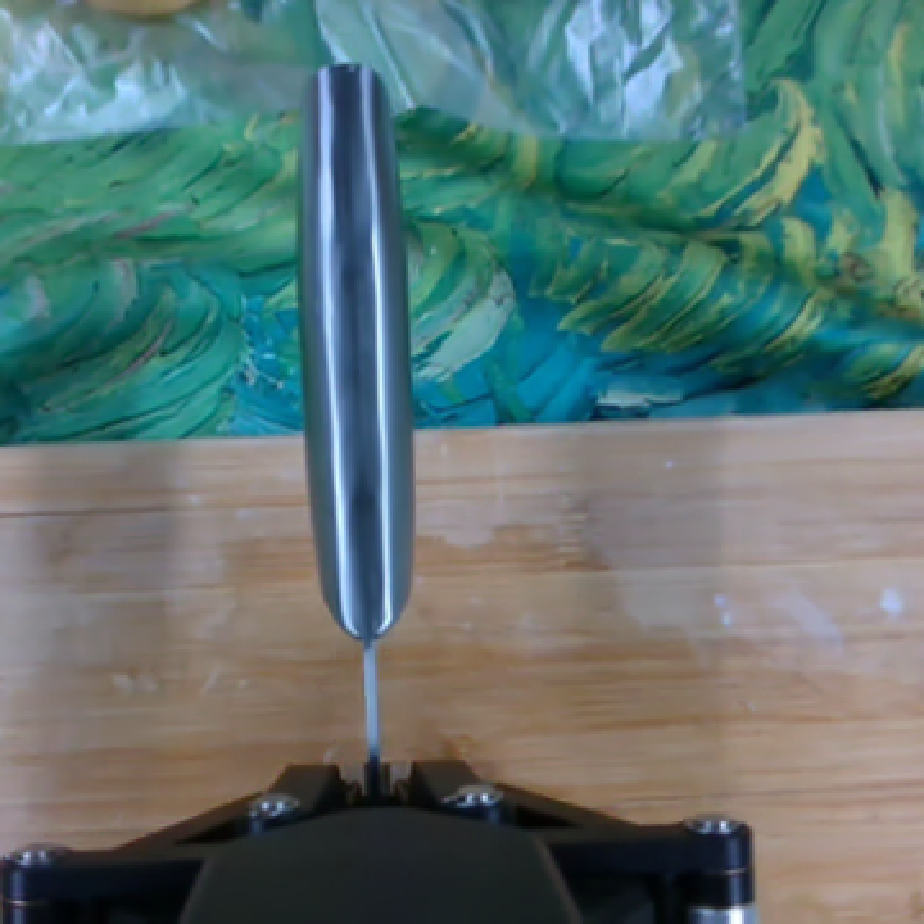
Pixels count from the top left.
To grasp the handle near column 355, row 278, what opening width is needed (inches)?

0.8 in

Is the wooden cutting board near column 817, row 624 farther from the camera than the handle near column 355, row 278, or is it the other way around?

The wooden cutting board

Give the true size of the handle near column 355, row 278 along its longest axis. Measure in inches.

4.4 in

